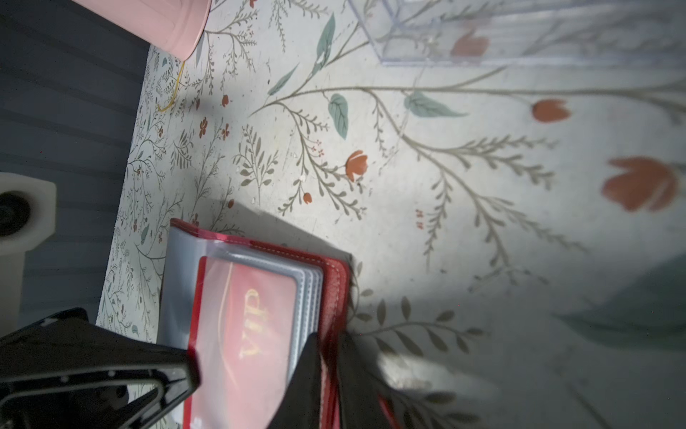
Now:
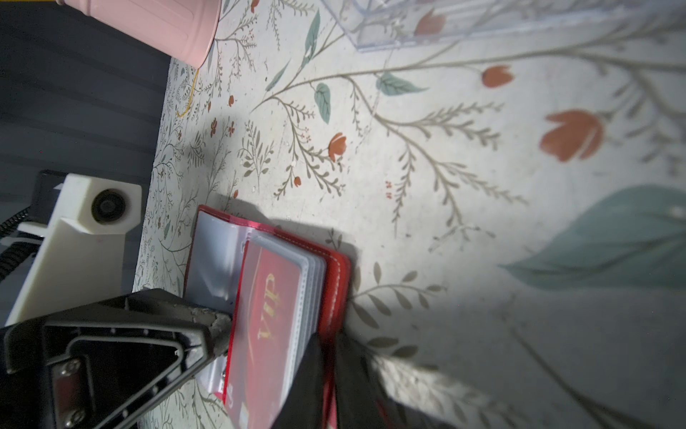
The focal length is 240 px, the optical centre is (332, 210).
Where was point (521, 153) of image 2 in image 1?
[579, 196]
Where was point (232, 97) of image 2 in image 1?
[226, 96]
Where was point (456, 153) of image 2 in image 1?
[501, 188]
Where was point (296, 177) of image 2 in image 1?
[306, 193]
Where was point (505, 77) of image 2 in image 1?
[560, 112]
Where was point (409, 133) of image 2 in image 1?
[445, 161]
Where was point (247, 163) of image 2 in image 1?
[244, 171]
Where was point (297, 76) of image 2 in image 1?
[307, 83]
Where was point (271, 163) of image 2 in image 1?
[275, 174]
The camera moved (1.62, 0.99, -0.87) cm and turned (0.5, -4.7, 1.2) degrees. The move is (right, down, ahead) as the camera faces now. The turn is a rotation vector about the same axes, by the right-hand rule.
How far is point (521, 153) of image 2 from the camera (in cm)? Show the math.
Same point in image 1: (579, 196)
Lens distortion: small
With the camera's turn undone = (579, 196) rotated by (-0.5, 4.7, -1.2) degrees = (623, 191)
Shift in x = 623 - 521 = 102 px
Pixels from centre = 623 - 332 = 291 px
Depth = (focal length * move right - pixels from centre * move ahead) / shift = (240 * 1.62 - 291 * (-0.87)) / 102 = (388.8 - (-253.17)) / 102 = 641.97 / 102 = 6.3 cm
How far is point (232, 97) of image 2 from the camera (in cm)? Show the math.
Same point in image 1: (226, 96)
Lens distortion: small, but non-square pixels can throw off triangulation
Depth ~ 20.7 cm
